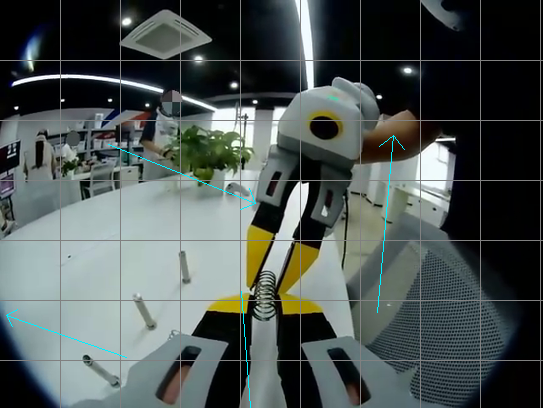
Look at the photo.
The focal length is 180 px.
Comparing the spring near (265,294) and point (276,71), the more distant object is point (276,71).
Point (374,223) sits 313.8 centimeters from the camera.
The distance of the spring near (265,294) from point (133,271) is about 28.9 centimeters.
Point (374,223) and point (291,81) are 377.6 centimeters apart.
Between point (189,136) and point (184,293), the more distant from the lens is point (189,136).
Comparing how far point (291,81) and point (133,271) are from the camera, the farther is point (291,81).
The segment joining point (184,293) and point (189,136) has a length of 69.7 centimeters.
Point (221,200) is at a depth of 75.2 centimeters.
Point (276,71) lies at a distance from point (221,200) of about 392.4 centimeters.
